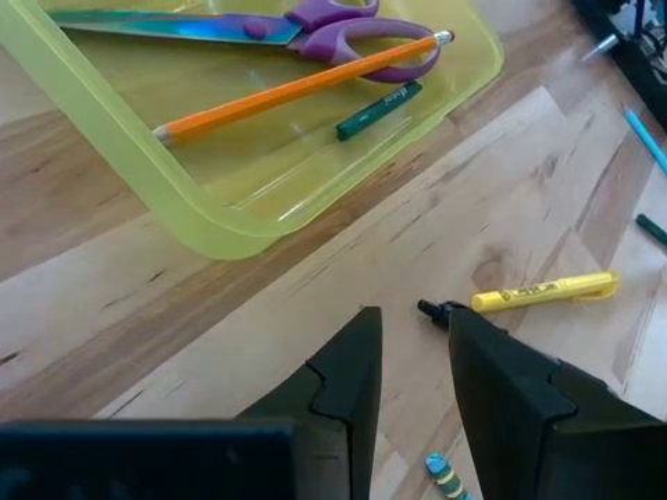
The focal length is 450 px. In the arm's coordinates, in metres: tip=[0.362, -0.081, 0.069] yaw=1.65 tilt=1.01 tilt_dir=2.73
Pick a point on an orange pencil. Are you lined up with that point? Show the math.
Orange pencil: at (298, 89)
Spot straight below the gripper: (292, 383)
Gap right in the picture ≈ -0.020 m
Gap up in the picture ≈ 0.115 m
Picture right, in the arm's axes = (cos(yaw), sin(yaw)) = (cos(1.65), sin(1.65)) = (-0.079, 0.997)
Picture up, in the arm's axes = (-sin(yaw), cos(yaw)) = (-0.997, -0.079)
Move = gap right · picture right + gap up · picture up = -0.020 · (-0.079, 0.997) + 0.115 · (-0.997, -0.079) = (-0.113, -0.029) m
New position = tip + move = (0.362, -0.081) + (-0.113, -0.029) = (0.249, -0.110) m
Length of the move = √((-0.113)² + (-0.029)²) = 0.117 m
Lined up (within 0.02 m)? 0.117 ≥ 0.02, so no
